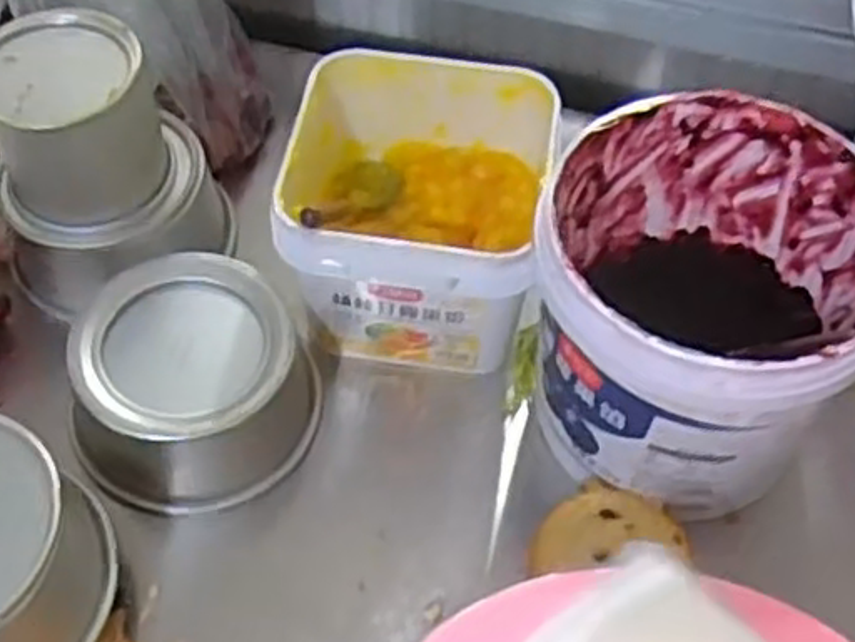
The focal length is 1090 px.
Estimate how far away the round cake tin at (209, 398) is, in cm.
69.2
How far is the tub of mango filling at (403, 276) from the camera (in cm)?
73.0
